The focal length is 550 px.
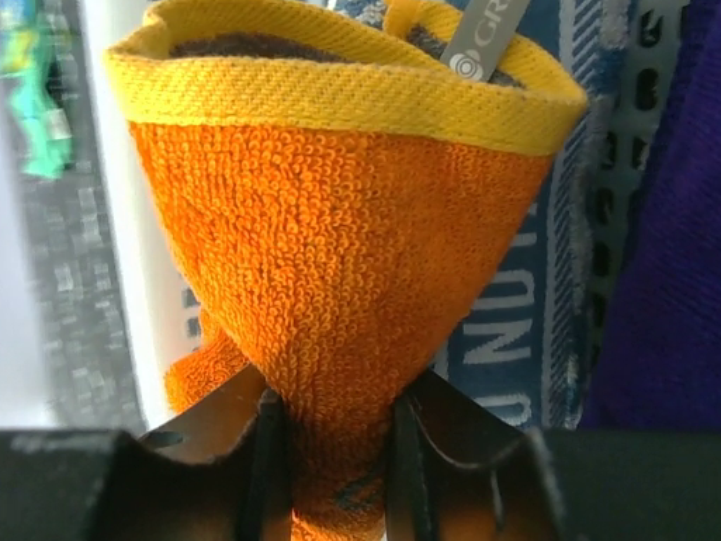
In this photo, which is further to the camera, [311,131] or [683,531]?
[311,131]

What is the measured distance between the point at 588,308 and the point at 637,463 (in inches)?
4.89

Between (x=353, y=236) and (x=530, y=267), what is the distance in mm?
78

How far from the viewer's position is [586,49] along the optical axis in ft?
0.439

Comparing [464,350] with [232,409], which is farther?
[464,350]

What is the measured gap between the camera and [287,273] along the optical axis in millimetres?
82

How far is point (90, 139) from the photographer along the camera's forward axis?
513mm

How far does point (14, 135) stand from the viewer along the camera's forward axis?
78.4cm

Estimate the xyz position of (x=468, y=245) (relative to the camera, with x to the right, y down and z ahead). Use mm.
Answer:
(17, -4, 87)

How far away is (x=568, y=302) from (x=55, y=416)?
1120 millimetres

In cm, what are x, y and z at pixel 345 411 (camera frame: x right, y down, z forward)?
(-0.3, 2.4, 9.5)

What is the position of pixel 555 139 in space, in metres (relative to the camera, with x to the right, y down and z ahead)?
(0.029, -0.020, 0.083)

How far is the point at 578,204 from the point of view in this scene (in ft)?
0.471

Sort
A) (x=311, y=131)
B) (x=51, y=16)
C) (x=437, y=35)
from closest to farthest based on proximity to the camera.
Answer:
(x=311, y=131), (x=437, y=35), (x=51, y=16)

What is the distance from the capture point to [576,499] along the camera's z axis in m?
0.032

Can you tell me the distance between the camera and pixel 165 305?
17.6 cm

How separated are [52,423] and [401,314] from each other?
1.164m

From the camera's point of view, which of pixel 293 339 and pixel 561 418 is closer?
pixel 293 339

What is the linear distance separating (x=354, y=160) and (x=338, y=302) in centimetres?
2.2

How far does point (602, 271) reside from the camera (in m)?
0.158

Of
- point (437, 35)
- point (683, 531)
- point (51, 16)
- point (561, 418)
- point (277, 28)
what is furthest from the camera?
point (51, 16)

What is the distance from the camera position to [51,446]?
0.109 feet
